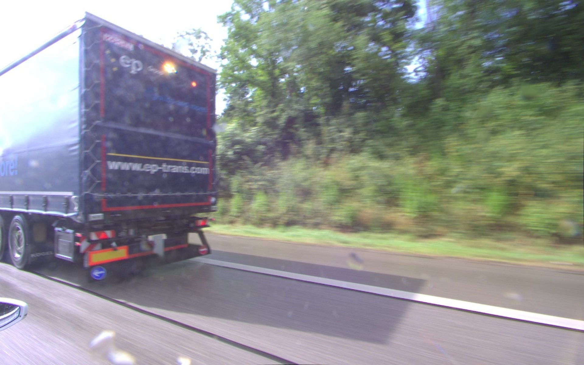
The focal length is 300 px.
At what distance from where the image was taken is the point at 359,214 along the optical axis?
11455mm

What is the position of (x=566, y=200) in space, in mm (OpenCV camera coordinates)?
(7628, 329, 8304)

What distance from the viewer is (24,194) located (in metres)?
5.47

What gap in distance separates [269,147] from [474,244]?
1324cm

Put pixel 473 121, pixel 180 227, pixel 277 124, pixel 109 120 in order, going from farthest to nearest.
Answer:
pixel 277 124 → pixel 473 121 → pixel 180 227 → pixel 109 120

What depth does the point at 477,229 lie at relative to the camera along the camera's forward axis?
9054 millimetres

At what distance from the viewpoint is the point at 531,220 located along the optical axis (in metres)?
8.38

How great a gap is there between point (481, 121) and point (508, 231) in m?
5.50

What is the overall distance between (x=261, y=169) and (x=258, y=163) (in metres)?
0.35

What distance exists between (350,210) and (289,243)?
3049 millimetres

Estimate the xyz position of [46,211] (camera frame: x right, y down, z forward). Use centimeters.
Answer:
(-402, 37, 489)

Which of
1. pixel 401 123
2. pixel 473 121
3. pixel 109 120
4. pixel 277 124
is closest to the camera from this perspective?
pixel 109 120

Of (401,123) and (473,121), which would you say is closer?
(473,121)

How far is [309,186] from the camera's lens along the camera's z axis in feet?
45.0

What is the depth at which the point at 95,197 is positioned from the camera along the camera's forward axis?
4130 millimetres

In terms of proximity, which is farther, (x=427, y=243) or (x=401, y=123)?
(x=401, y=123)

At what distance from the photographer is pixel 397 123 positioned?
13.9 metres

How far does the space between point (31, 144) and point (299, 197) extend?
9.27m

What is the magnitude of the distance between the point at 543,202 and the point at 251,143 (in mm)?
12850

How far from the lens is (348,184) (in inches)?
487

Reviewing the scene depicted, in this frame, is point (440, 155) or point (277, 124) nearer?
point (440, 155)

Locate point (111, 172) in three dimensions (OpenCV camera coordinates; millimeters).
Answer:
(-2507, -207, 4143)

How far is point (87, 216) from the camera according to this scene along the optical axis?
4240 millimetres
